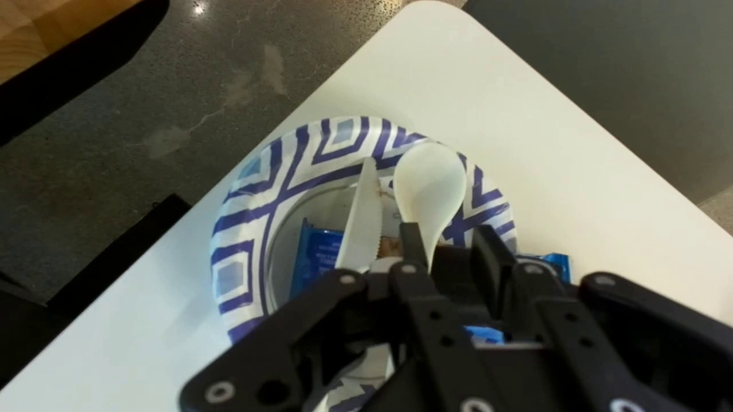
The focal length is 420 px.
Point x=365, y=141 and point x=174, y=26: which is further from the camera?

point x=174, y=26

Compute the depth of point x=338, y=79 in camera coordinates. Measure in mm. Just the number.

259

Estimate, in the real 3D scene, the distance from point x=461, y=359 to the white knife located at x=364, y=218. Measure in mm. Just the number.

109

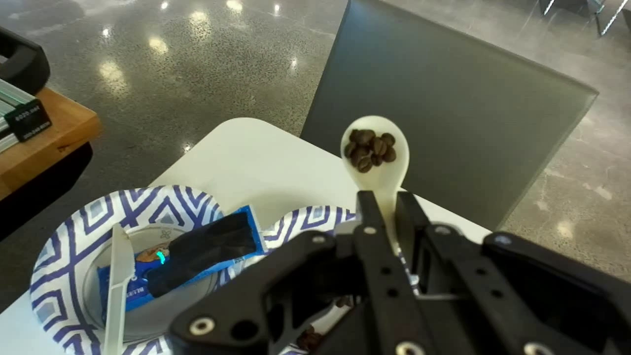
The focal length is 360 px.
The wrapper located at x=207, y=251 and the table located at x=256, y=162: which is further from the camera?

table

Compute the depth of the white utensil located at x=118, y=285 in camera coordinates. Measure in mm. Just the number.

270

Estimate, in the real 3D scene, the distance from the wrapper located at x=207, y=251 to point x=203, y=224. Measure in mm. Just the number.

50

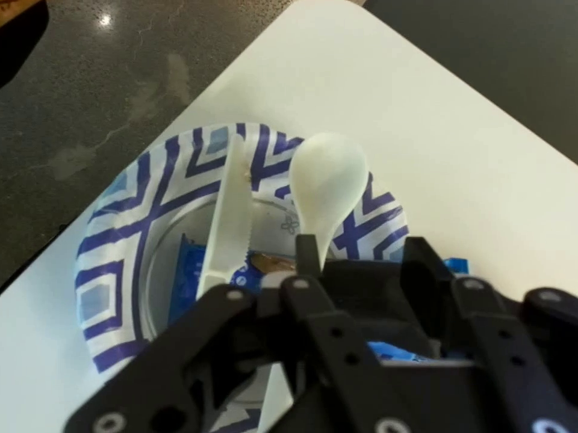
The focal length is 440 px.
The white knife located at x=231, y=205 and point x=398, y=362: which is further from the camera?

white knife located at x=231, y=205

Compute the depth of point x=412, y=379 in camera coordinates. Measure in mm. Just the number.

90

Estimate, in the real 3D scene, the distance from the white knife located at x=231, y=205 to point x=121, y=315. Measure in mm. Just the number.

60

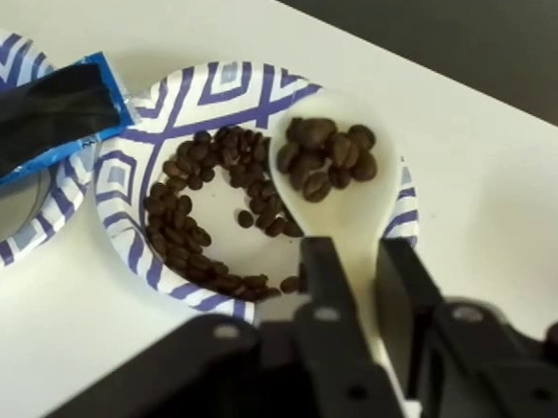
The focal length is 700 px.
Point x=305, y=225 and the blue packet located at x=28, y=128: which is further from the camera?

blue packet located at x=28, y=128

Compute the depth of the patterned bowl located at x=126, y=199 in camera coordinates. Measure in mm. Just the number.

306

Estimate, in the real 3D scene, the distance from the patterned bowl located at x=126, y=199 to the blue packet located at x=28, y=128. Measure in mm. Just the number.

52

